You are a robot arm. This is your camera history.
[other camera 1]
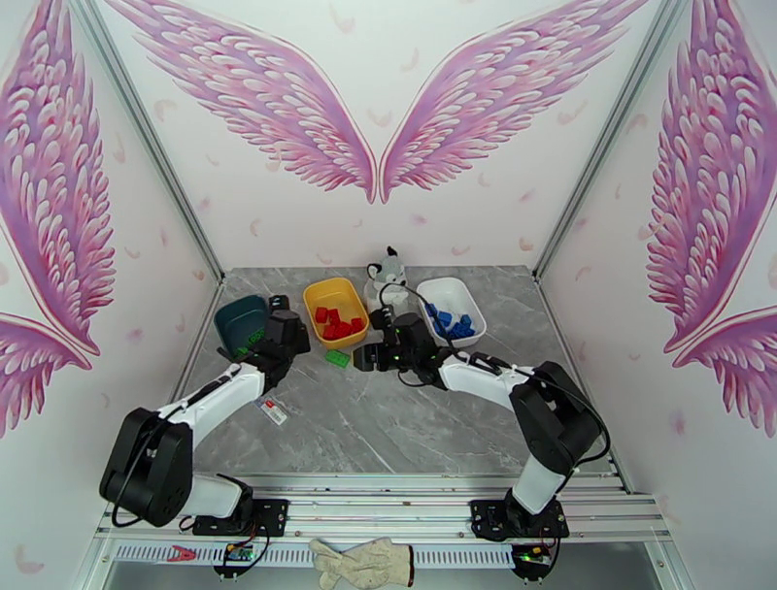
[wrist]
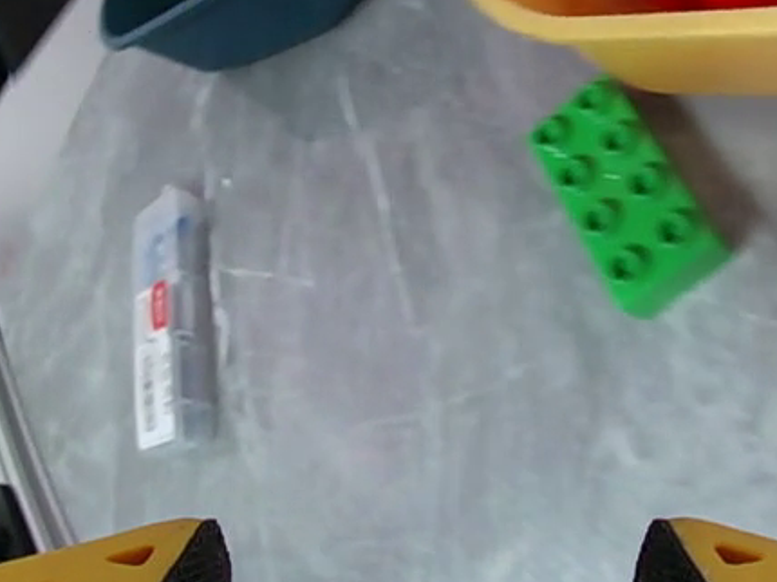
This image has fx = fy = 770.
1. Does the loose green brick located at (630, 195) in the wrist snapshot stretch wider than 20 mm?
yep
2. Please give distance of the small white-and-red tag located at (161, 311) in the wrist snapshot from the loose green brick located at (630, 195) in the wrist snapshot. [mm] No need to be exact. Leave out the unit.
224
